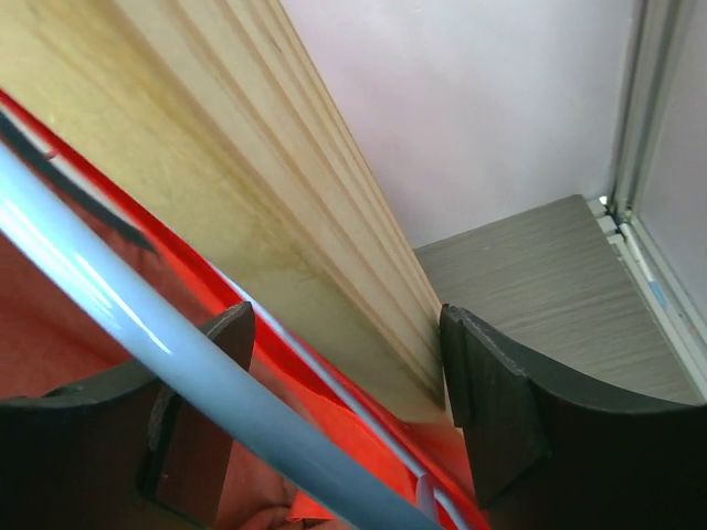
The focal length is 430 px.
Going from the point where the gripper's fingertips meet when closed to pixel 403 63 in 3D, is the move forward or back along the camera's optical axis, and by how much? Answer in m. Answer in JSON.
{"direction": "forward", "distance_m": 0.233}

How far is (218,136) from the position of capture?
0.065 meters

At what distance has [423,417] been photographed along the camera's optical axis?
14.2 centimetres

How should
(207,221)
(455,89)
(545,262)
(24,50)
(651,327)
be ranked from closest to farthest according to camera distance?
(24,50)
(207,221)
(455,89)
(651,327)
(545,262)

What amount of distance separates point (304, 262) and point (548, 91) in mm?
430

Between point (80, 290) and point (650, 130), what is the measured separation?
524 millimetres

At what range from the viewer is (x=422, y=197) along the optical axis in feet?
1.749

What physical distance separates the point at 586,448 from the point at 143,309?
0.224ft

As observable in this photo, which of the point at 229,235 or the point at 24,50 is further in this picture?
the point at 229,235

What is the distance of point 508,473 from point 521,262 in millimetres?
496

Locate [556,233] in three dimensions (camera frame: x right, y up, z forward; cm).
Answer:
(25.5, 3.9, 54.7)

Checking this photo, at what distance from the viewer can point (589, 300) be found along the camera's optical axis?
492 millimetres

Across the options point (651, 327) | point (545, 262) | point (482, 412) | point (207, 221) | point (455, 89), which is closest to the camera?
point (207, 221)

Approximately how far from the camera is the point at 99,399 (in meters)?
0.065

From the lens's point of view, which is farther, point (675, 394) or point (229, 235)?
point (675, 394)

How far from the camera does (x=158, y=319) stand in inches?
2.77

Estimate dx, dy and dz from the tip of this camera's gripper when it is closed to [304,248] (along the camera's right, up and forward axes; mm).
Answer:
(-7, 21, -66)

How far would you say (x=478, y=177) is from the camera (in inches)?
20.29

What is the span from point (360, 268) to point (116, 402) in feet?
0.193

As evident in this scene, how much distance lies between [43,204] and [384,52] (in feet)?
1.159

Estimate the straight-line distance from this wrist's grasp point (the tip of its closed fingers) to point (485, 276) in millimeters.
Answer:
439

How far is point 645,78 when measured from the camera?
1.287ft

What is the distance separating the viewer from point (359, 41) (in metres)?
0.360

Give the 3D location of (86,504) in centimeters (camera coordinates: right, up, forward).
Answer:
(-3.9, -3.4, 6.2)

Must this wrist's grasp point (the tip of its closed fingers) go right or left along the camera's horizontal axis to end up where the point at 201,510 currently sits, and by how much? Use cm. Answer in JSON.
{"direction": "left", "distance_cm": 3.2}

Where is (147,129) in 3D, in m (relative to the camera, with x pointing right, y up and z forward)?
(-0.030, 0.019, 0.061)

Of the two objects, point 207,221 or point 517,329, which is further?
point 517,329
